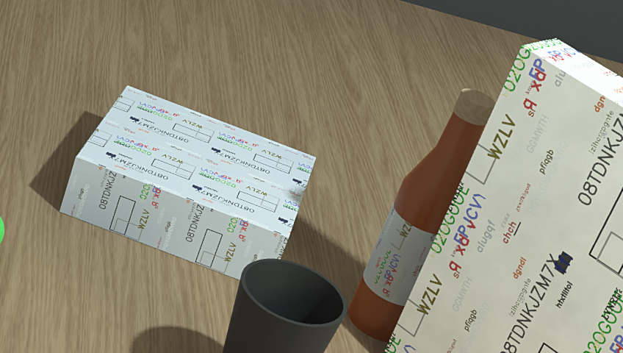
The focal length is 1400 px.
The box at column 187, row 184 is at a depth of 121.8 cm.
Looking through the camera, the bottle at column 417, row 219 is about 116.4 cm away.
The camera's distance to the spot at column 299, row 137 comes out to 151.0 cm.
The range from the camera to the spot at column 549, row 97 is 104.4 cm.
Of the spot at column 167, row 236 and the spot at column 617, row 132, the one in front from the camera's view is the spot at column 617, row 132.
